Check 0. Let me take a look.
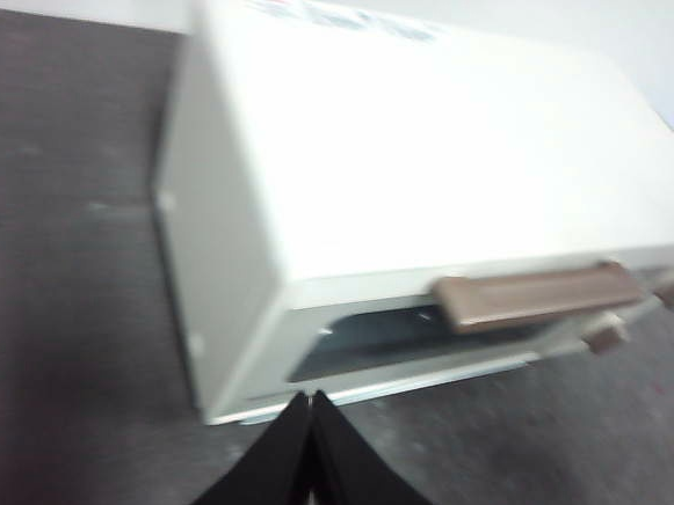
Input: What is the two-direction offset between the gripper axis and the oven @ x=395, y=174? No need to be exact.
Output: About 4 cm to the right and 3 cm up.
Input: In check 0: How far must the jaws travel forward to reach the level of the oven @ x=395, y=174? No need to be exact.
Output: Looks like 16 cm.
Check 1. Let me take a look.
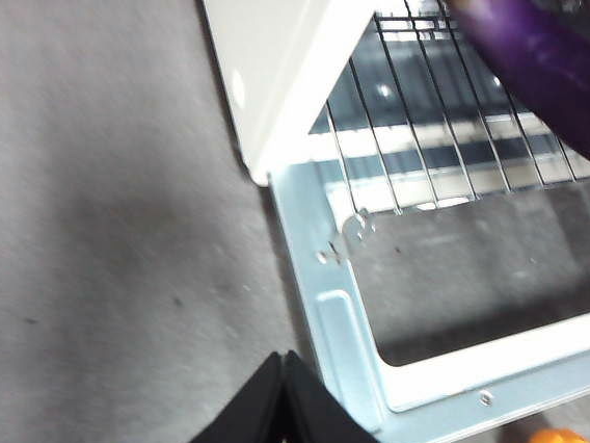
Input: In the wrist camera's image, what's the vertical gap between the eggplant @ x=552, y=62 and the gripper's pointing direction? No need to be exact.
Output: Roughly 8 cm up.
